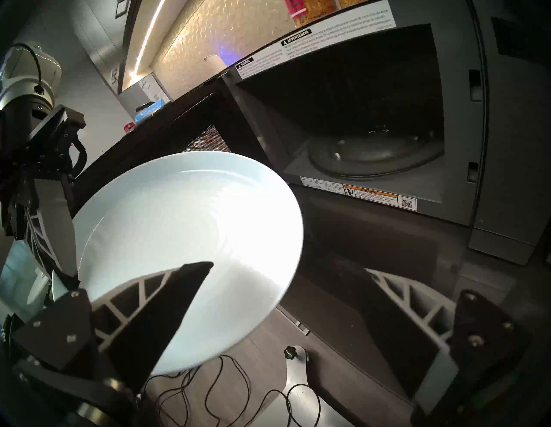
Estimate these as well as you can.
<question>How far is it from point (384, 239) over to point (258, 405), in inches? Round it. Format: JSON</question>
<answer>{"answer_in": 44}</answer>
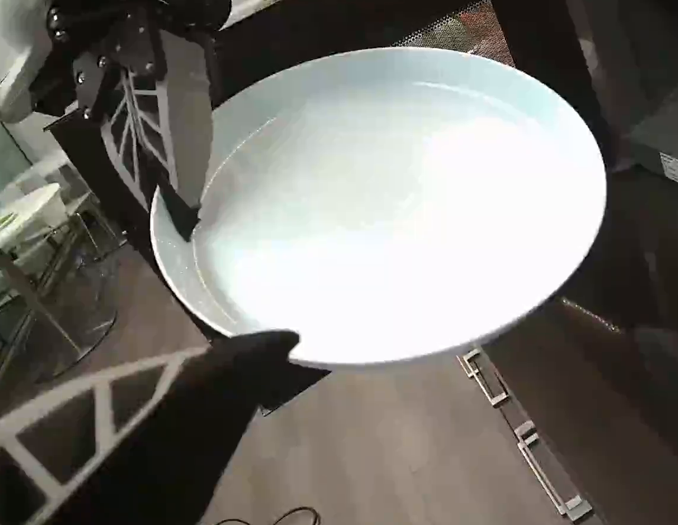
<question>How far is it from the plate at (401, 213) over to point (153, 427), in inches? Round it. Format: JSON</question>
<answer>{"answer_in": 7}</answer>
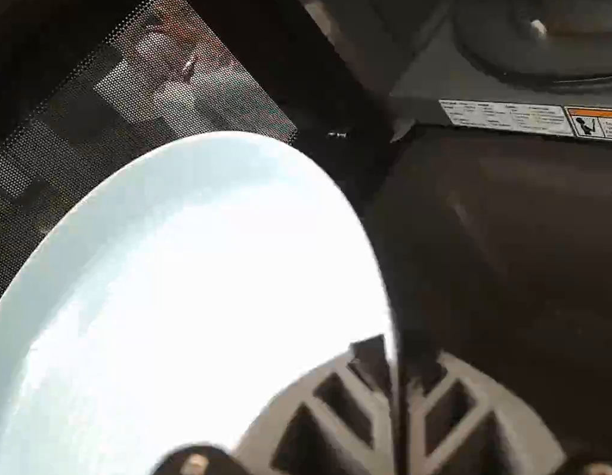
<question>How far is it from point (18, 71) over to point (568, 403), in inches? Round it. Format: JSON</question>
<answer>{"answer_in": 14}</answer>
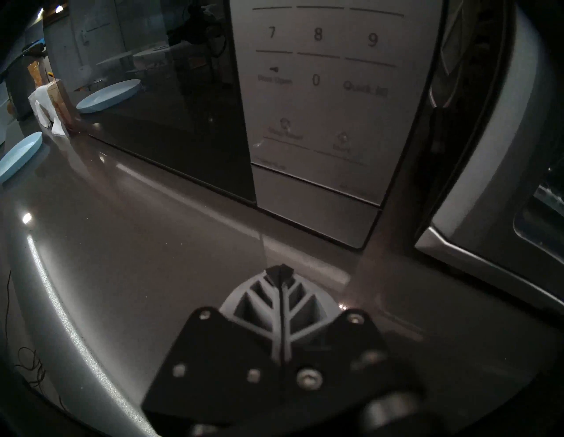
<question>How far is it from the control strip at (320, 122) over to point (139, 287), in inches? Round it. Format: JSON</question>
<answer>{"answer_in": 6}</answer>
